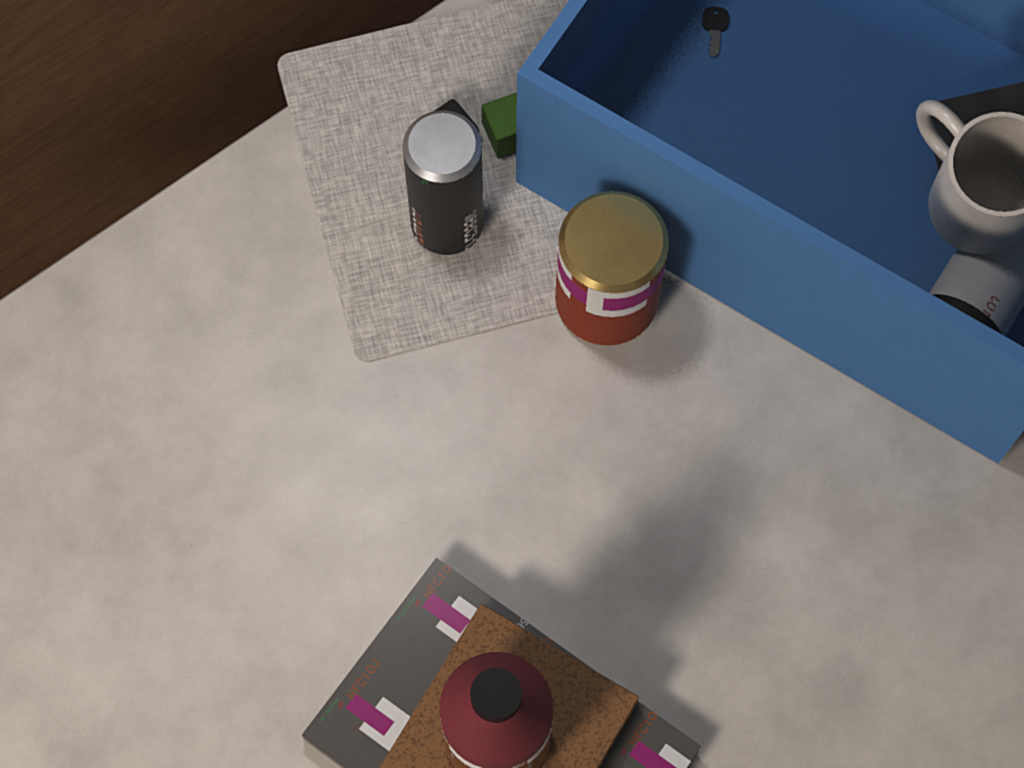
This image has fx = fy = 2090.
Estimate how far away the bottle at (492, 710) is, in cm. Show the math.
Actual span: about 6.8 cm
Edges: (439, 710), (552, 710)
Span in pixels = 552 - 439 = 113 px
Depth = focal length * actual span / span in pixels = 2090 * 6.8 / 113 = 125.8 cm
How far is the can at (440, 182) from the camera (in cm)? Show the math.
Actual span: about 5.2 cm
Edges: (406, 183), (482, 181)
Span in pixels = sqrt((482 - 406)^2 + (183 - 181)^2) = 76 px
Depth = focal length * actual span / span in pixels = 2090 * 5.2 / 76 = 143.0 cm
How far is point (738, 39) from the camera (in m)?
1.570
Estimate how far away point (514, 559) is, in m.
1.443
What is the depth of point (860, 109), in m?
1.551
